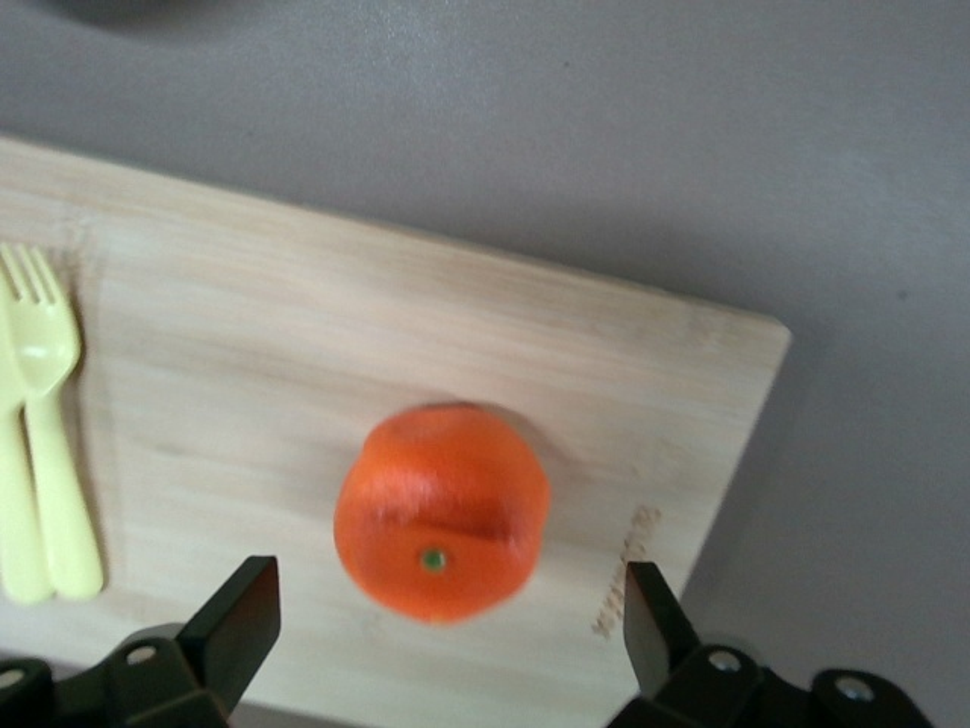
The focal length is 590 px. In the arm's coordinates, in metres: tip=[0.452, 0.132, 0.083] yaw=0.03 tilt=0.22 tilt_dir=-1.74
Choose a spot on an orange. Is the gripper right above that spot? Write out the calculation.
Orange: at (441, 511)
Spot straight below the gripper: (459, 547)
Gap right in the picture ≈ -0.005 m
Gap up in the picture ≈ 0.012 m
Picture right, in the arm's axes = (cos(yaw), sin(yaw)) = (cos(0.03), sin(0.03)) = (1.000, 0.030)
Picture up, in the arm's axes = (-sin(yaw), cos(yaw)) = (-0.030, 1.000)
Move = gap right × picture right + gap up × picture up = -0.005 × (1.000, 0.030) + 0.012 × (-0.030, 1.000) = (-0.005, 0.012) m
Target = tip + move = (0.452, 0.132) + (-0.005, 0.012) = (0.447, 0.144) m
Distance to move = √((-0.005)² + 0.012²) = 0.013 m
Lined up (within 0.02 m)? 0.013 < 0.02, so yes
